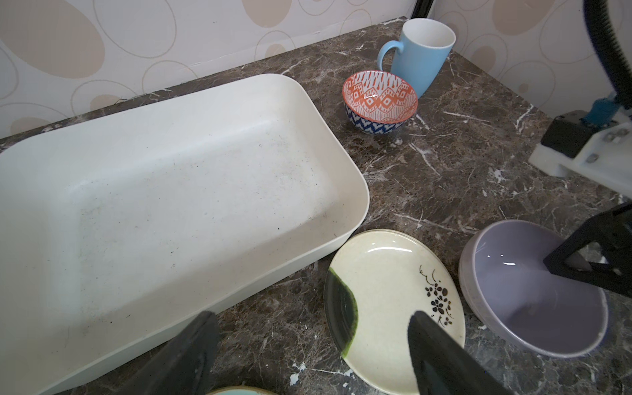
The distance between the camera and the surface at <49, 333> comes out to 8.9 inches.
For the surface at <453, 95> versus the surface at <423, 171>, closer to the camera is the surface at <423, 171>.
The camera sees the surface at <387, 208> at a depth of 12.7 inches.
The surface at <184, 136> is at a depth of 13.2 inches.
The surface at <64, 298> has a depth from the camera of 9.6 inches.
